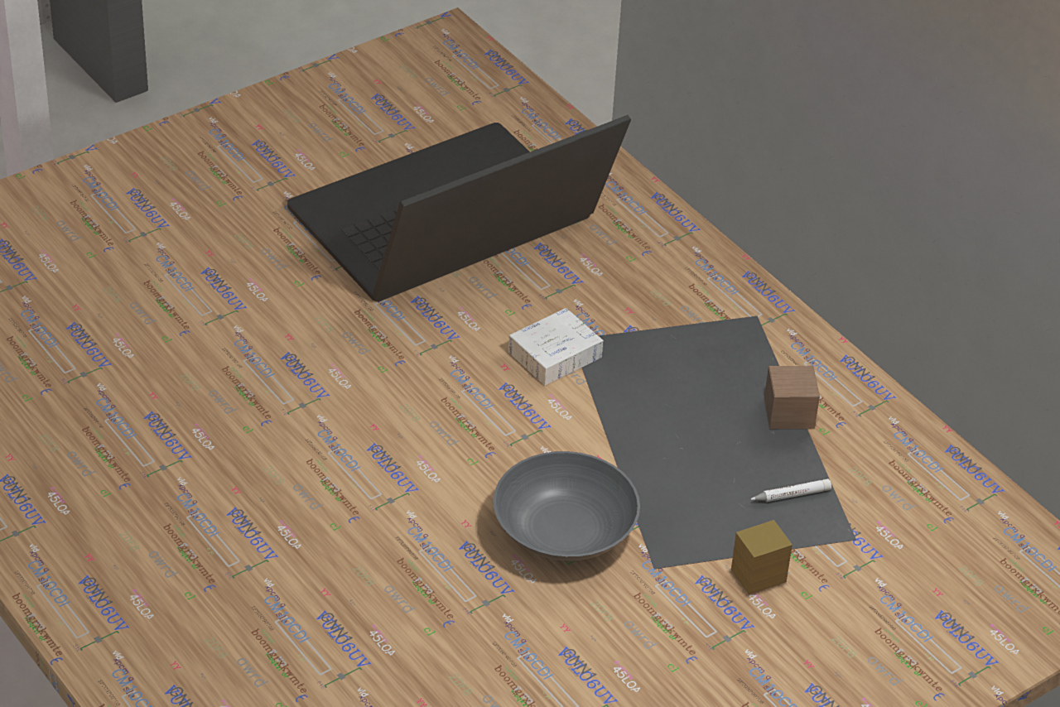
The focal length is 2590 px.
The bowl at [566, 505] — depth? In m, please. 2.91 metres
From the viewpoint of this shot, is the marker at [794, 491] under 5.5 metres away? Yes
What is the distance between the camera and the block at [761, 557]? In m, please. 2.79 metres
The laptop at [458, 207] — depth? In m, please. 3.06 metres
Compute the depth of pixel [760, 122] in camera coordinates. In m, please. 3.67 metres
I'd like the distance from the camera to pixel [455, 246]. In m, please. 3.14 metres
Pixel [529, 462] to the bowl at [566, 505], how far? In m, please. 0.06 metres
